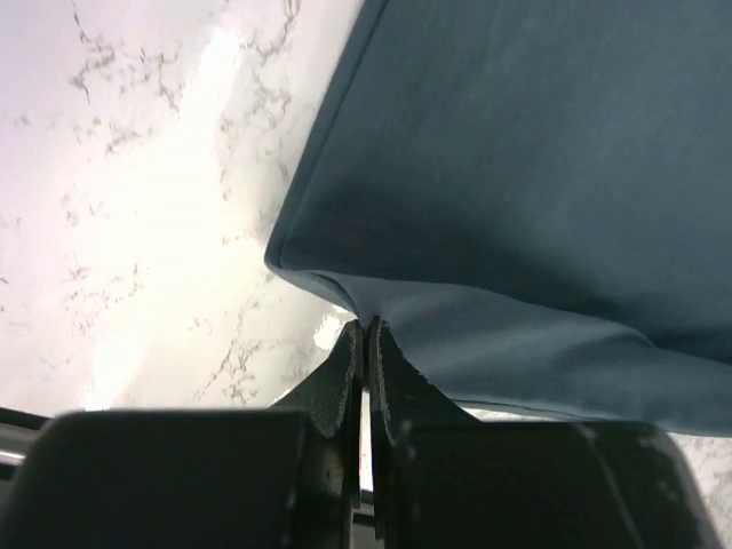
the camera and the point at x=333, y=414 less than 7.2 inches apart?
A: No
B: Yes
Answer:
B
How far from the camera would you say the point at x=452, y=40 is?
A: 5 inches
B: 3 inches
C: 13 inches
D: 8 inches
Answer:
D
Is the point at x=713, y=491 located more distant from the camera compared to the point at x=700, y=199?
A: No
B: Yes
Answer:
B
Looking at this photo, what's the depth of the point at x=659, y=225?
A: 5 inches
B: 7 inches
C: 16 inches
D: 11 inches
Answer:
D
